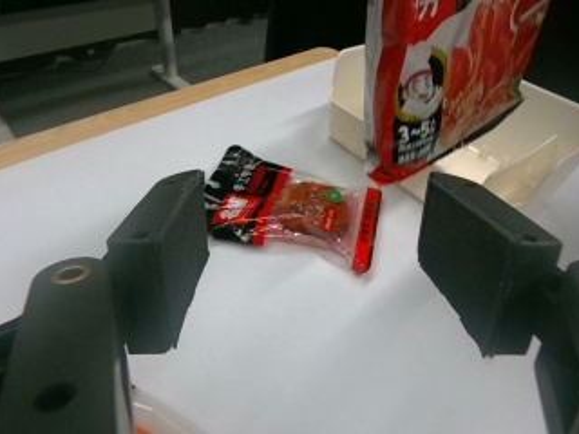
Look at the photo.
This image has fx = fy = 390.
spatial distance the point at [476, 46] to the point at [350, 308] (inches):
8
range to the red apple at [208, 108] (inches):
not in the image
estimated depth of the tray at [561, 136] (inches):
15
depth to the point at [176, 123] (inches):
18
